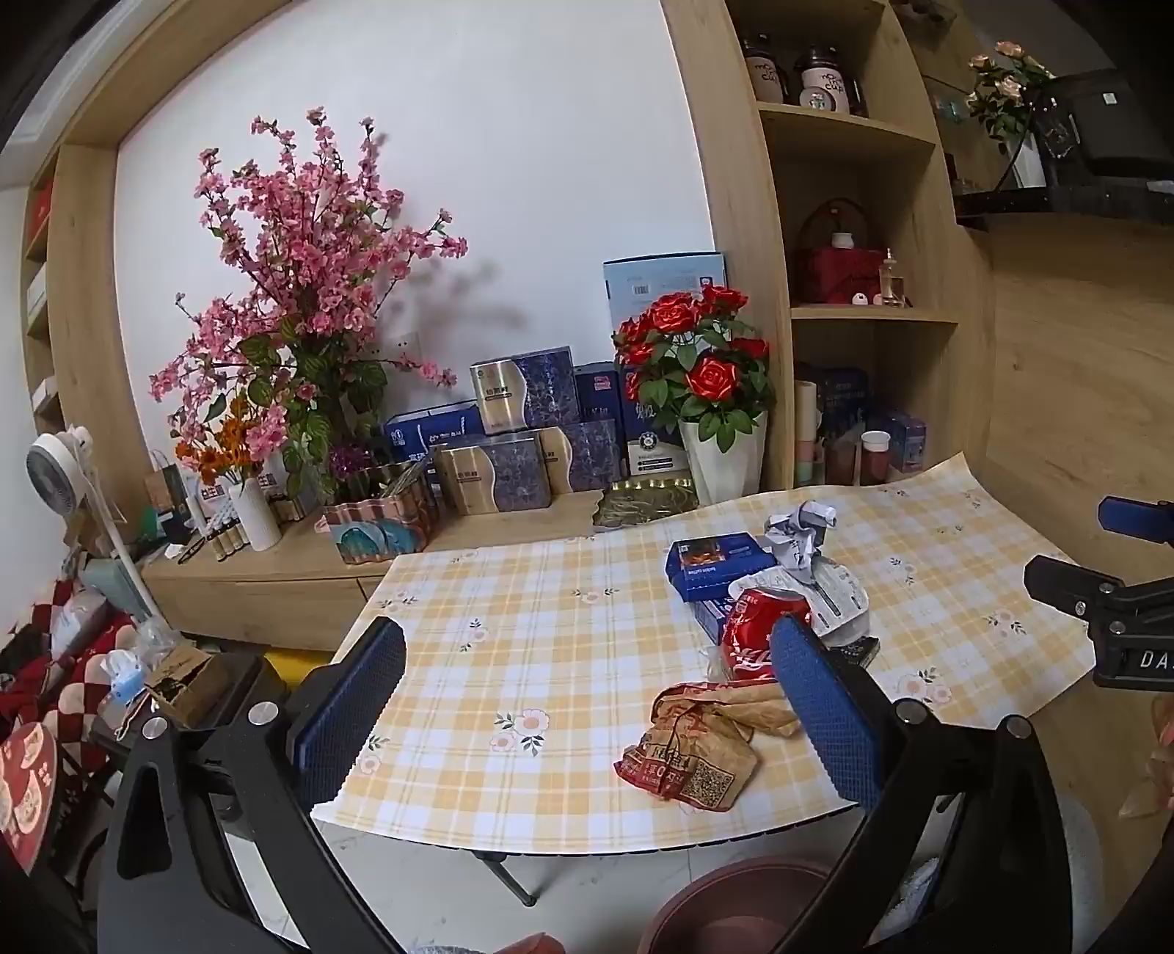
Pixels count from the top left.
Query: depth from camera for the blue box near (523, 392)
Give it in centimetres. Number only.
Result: 93.5
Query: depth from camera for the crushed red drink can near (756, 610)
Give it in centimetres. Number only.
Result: 41.8
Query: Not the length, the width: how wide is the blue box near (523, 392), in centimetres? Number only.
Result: 21.3
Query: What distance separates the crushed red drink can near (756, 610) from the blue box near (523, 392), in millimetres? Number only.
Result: 680
